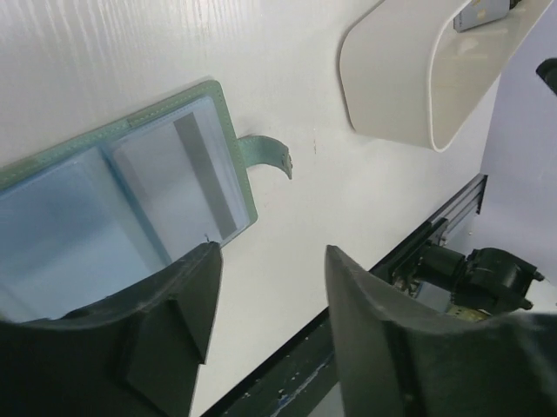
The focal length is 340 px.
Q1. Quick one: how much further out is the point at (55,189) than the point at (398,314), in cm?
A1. Relative to the point at (398,314), the point at (55,189) is further back by 7.6 cm.

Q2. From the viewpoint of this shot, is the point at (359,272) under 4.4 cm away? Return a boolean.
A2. false

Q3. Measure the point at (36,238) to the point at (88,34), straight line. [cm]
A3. A straight line from the point at (36,238) to the point at (88,34) would be 9.2 cm long.

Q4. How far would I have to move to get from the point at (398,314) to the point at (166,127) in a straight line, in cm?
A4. The estimated distance from the point at (166,127) to the point at (398,314) is 14.8 cm.

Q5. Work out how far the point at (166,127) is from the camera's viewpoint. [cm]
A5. The camera is separated from the point at (166,127) by 17.5 cm.

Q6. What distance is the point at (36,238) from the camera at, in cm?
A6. As far as I can tell, the point at (36,238) is 14.8 cm from the camera.

